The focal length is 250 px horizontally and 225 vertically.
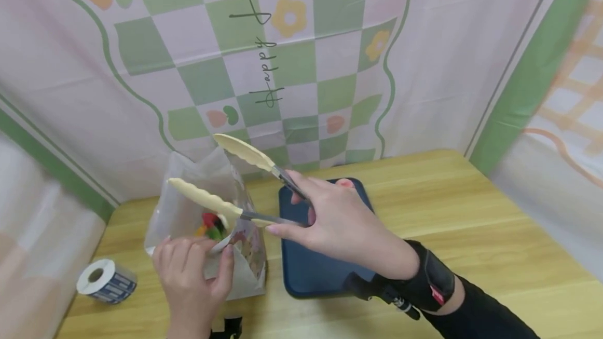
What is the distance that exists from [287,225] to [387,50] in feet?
1.48

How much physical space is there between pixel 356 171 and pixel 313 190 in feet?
1.51

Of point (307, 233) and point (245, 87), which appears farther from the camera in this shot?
point (245, 87)

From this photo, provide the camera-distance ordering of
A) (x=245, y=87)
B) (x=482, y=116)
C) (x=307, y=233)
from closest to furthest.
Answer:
(x=307, y=233) → (x=245, y=87) → (x=482, y=116)

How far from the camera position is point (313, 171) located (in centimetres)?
72.2

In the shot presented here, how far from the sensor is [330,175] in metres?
0.71

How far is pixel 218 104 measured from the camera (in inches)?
19.67

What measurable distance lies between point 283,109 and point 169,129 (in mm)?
258

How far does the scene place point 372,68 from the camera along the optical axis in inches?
20.92

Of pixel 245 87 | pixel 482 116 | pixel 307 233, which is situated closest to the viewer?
pixel 307 233

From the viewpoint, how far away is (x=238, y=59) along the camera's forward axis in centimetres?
44.4

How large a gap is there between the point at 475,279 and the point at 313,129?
1.484 ft

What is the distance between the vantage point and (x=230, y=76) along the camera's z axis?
18.36 inches

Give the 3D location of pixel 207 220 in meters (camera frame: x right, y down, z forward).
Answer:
(-0.169, 0.103, 0.434)

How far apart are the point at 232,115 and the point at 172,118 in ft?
0.41

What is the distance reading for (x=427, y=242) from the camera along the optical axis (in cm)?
55.4

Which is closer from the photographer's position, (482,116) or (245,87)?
(245,87)

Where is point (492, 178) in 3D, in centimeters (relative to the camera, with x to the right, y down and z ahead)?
(46.6, 2.3, 65.2)

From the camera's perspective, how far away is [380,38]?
0.48 metres

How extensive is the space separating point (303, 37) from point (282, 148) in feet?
0.97

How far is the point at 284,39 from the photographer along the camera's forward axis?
16.74 inches

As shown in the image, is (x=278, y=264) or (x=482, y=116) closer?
(x=278, y=264)

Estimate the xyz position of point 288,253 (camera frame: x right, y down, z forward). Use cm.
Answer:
(-2.8, 20.3, 54.0)
